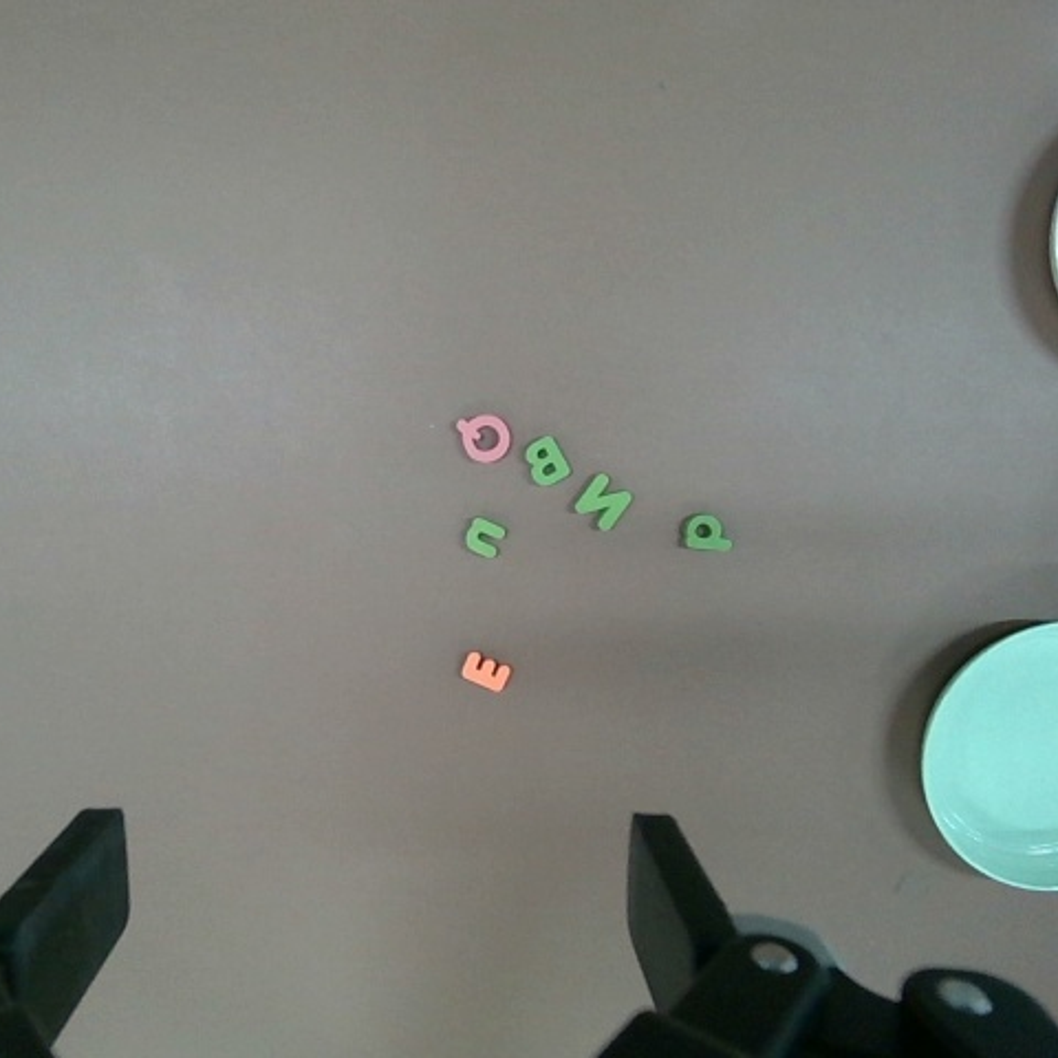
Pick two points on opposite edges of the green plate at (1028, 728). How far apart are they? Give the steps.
Real span ≈ 18.7 cm
Edges: (1024, 631), (1024, 887)
Apparent span = 887 - 631 = 256 px
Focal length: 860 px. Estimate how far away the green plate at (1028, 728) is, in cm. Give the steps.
Distance = focal length * real span / apparent span = 860 * 18.7 / 256 = 62.8 cm
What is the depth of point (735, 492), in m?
0.61
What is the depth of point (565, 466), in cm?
59.9
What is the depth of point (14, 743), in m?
0.63
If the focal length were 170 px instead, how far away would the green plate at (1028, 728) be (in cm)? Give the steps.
Distance = focal length * real span / apparent span = 170 * 18.7 / 256 = 12.4 cm
